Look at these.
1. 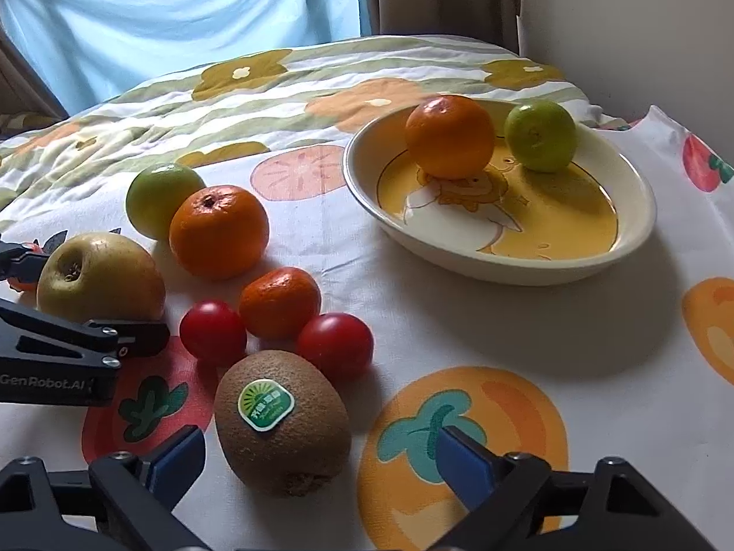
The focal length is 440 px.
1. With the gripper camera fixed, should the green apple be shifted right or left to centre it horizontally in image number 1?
right
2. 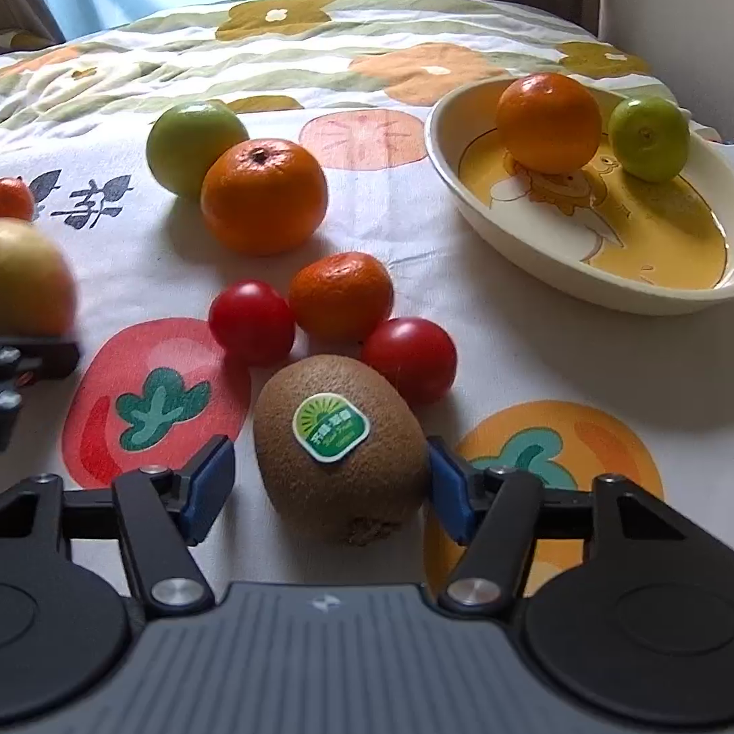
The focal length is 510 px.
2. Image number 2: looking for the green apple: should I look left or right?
left
